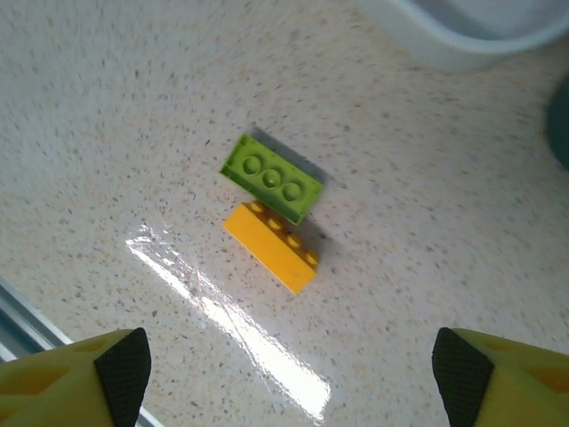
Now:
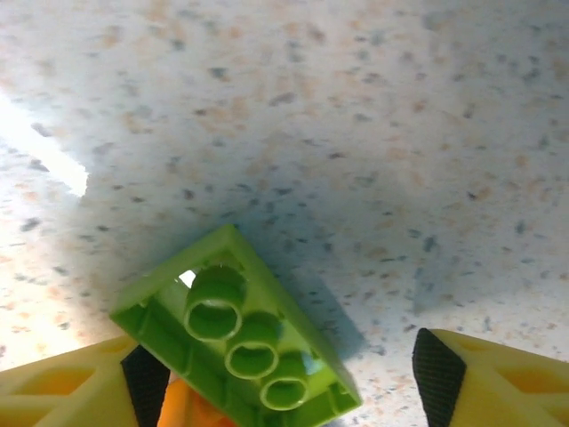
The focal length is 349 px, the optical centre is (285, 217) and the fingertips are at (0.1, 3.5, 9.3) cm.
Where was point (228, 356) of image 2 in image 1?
[261, 179]
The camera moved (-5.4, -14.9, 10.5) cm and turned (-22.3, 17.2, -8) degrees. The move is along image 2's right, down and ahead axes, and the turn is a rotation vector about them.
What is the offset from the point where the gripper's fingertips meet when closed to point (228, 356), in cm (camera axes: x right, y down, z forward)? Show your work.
Same point in image 1: (261, 179)
Lens distortion: small
Without the rotation = (261, 179) rotated by (22.3, -17.2, 8) degrees = (155, 6)
Disparity in y = 6 - 356 = -350 px
Pixels from centre = 6 - 217 = -211 px
Depth = (focal length * move down - pixels from centre * move ahead) / disparity = (349 * (-14.9) - (-211) * 10.5) / (-350) = (-5200.1 - (-2215.5)) / (-350) = -2984.6 / (-350) = 8.5 cm
Right of the camera = (x - centre x) * depth / focal length = (228 - 285) * 8.5 / 349 = -1.4 cm
Down from the camera = (y - centre y) * depth / focal length = (356 - 217) * 8.5 / 349 = 3.4 cm
From the fingertips = (right, down, depth) - fingertips = (-1.4, 3.4, 8.5) - (0.1, 3.5, 9.3) = (-1.5, -0.1, -0.8) cm
Would closing now pinch that exact spot? yes
